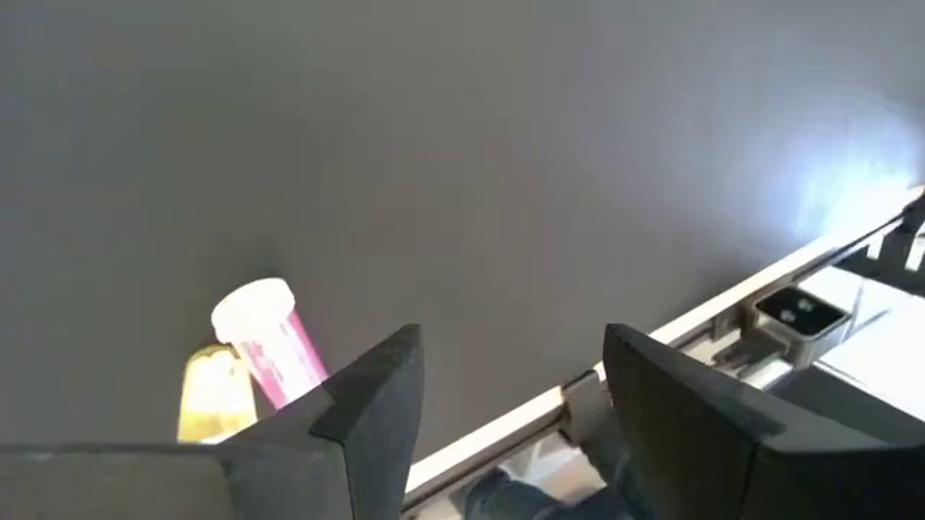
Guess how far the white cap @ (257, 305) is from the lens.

6.4 inches

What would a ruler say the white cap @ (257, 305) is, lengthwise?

1.1 inches

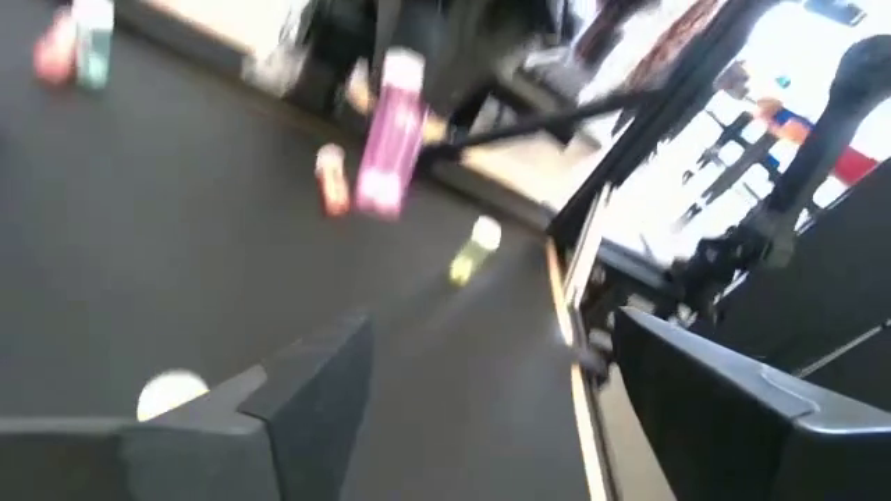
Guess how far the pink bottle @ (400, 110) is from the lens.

7.9 inches

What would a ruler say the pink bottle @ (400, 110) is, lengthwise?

3.0 inches

